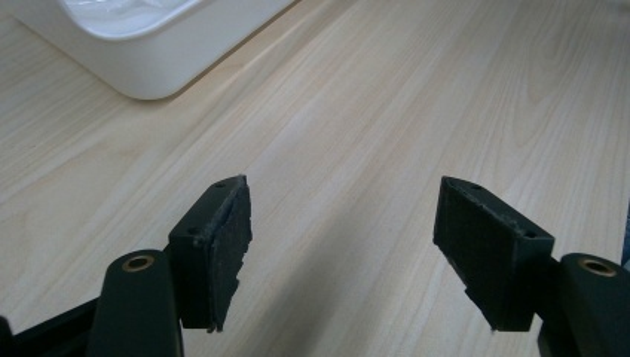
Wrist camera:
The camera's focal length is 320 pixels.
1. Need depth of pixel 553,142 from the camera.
Estimated at 20 cm.
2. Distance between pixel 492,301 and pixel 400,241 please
I'd say 9 cm.
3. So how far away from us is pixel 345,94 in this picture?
Somewhere near 20 cm.
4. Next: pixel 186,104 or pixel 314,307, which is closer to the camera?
Pixel 314,307.
